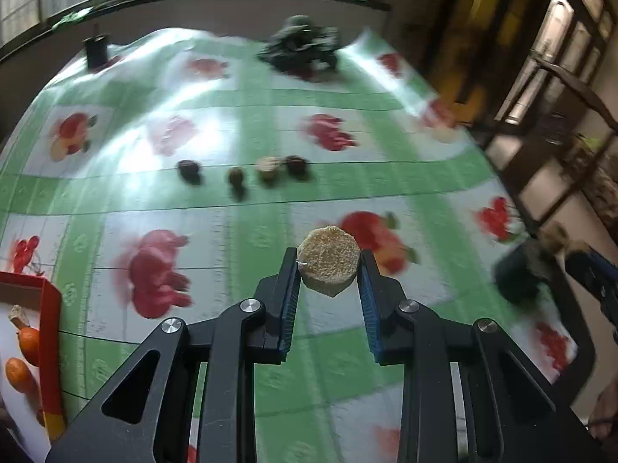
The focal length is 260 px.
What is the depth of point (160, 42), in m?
0.403
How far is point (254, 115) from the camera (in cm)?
36.8
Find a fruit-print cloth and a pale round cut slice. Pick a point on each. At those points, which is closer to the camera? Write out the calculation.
Fruit-print cloth: pixel (436, 239), depth ≈ 27.8 cm
Pale round cut slice: pixel (329, 254), depth ≈ 10.8 cm
Comparison: 10.8 < 27.8
Closer to the camera: pale round cut slice
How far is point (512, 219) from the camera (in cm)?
29.8
